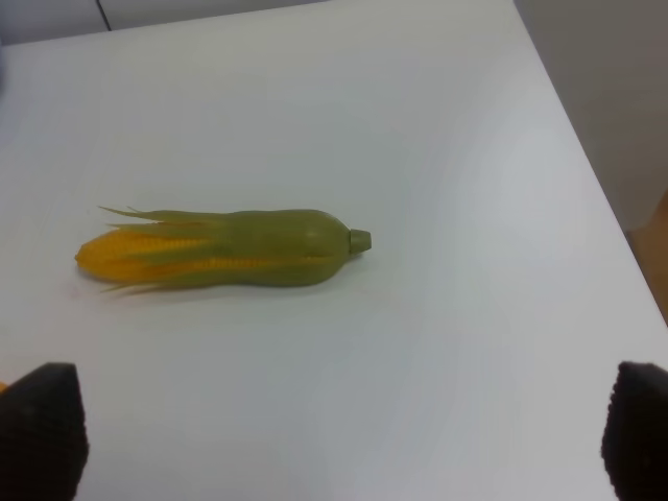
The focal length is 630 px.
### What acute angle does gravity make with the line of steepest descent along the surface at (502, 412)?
90 deg

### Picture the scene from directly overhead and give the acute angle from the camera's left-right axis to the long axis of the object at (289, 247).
4 deg

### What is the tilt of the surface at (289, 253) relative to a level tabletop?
56 deg

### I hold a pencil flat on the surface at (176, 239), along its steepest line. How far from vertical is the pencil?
77 deg

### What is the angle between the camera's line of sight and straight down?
36 deg

